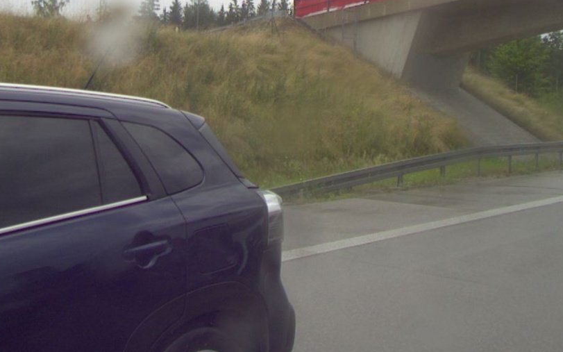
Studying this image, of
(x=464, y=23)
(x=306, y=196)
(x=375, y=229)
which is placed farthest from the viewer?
(x=464, y=23)

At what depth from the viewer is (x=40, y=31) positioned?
17527 mm

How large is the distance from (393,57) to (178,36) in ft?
41.6

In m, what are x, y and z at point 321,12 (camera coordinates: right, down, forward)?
(1.85, -7.56, 33.57)

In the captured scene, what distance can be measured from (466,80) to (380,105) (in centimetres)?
1474

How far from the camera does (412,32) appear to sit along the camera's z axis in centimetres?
3119

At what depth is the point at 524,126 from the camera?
35061 mm

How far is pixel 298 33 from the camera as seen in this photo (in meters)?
28.3

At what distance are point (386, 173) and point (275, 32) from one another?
1797 centimetres

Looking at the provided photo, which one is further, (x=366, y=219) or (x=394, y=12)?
(x=394, y=12)

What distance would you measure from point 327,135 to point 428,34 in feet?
41.8

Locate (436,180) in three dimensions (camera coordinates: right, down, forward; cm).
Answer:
(336, 5, 1656)

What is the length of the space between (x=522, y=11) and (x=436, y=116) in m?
7.32

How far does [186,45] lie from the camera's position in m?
21.9

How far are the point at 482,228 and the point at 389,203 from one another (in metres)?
2.92

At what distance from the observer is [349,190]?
1439cm

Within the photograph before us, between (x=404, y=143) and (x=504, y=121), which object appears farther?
(x=504, y=121)

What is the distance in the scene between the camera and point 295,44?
27.6 meters

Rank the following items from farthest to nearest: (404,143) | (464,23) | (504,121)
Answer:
(504,121) → (464,23) → (404,143)

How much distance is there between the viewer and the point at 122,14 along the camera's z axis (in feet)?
69.5

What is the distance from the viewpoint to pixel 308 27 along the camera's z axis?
32855 mm

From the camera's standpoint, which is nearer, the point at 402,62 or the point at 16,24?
the point at 16,24

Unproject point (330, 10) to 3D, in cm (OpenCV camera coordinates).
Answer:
(224, -761, 3338)
